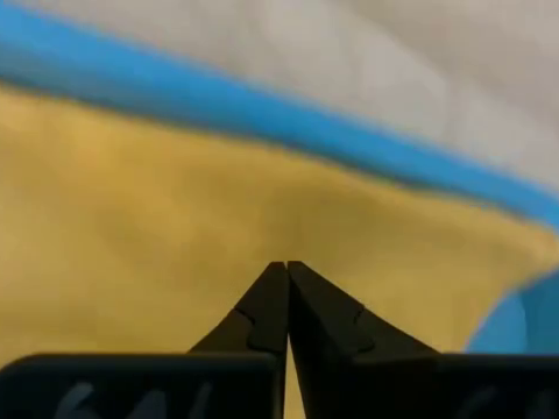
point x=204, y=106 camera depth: 10.5 cm.
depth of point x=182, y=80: 10.1 cm.
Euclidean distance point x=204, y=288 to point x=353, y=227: 5.3 cm.
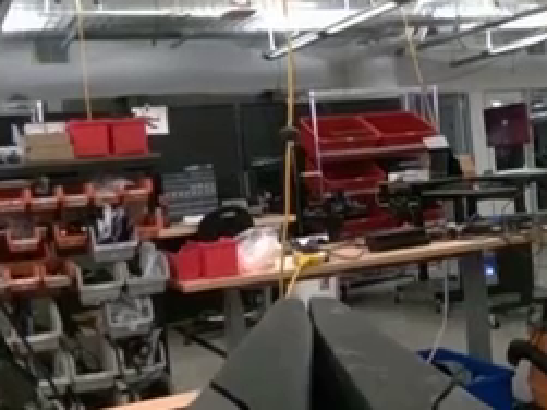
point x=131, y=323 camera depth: 228.1 cm.
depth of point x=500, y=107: 511.0 cm.
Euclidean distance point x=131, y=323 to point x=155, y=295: 12.2 cm.
